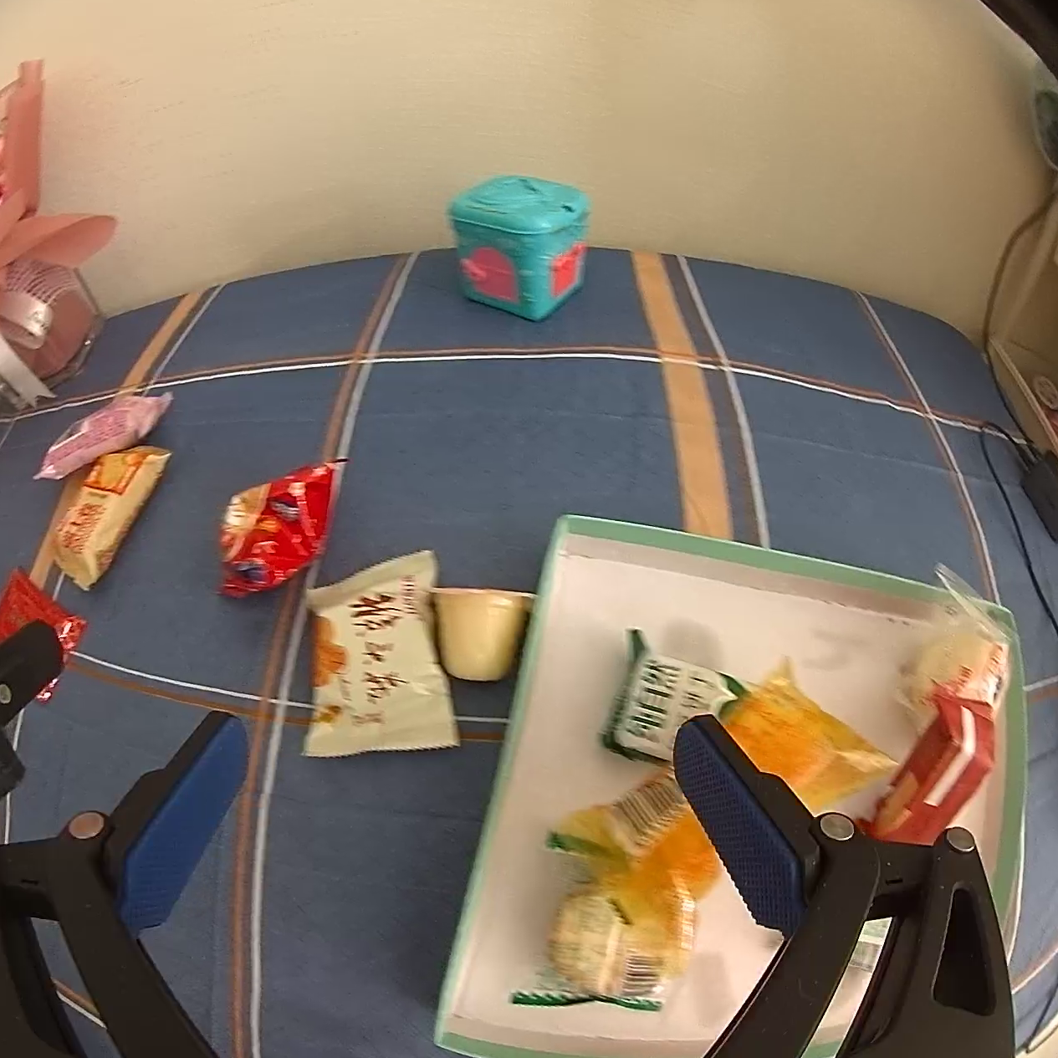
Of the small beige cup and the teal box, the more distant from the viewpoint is the teal box.
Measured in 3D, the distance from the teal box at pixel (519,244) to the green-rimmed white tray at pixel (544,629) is 9.3 inches.
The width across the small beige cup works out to 1.5 inches.
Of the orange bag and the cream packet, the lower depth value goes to the orange bag.
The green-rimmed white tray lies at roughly 8.1 inches from the camera.
